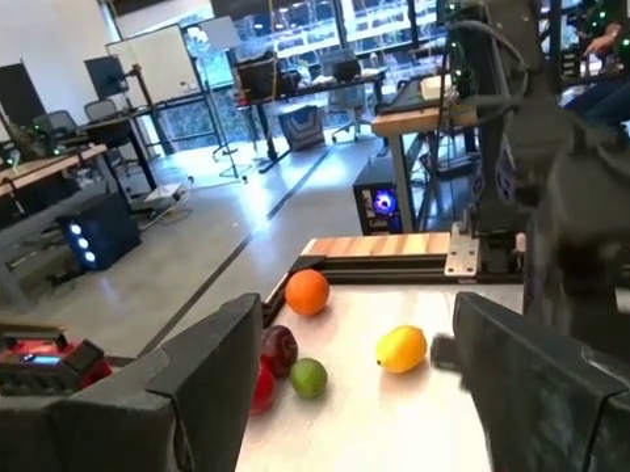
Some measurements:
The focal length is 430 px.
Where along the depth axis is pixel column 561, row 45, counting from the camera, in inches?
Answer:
About 84.4 in.
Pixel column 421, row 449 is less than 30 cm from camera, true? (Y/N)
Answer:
N.
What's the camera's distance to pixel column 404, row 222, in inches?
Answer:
About 90.9 in.
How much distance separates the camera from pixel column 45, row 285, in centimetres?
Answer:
About 336.7 cm.
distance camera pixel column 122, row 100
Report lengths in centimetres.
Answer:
About 429.0 cm.
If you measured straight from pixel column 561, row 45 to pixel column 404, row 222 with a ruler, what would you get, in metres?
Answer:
About 1.192 m.
